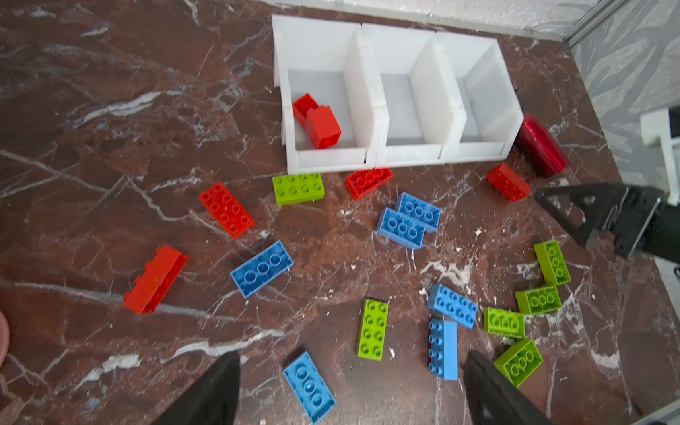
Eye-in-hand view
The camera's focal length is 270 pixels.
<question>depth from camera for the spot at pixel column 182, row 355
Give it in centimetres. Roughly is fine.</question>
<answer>30 centimetres</answer>
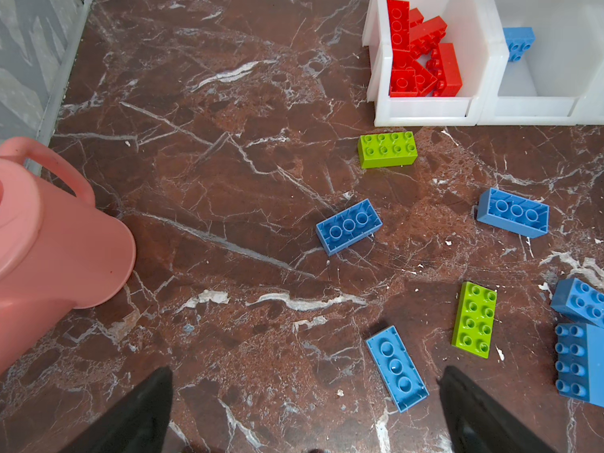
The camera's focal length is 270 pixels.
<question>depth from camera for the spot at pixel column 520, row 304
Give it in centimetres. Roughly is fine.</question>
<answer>28 centimetres</answer>
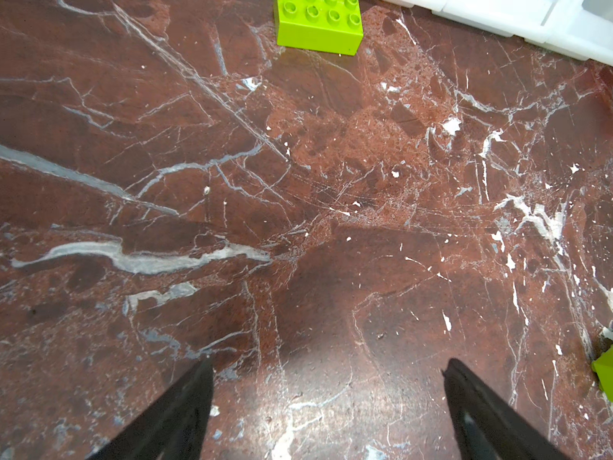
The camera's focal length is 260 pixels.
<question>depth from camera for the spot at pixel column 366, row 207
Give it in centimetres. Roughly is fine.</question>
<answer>19 centimetres</answer>
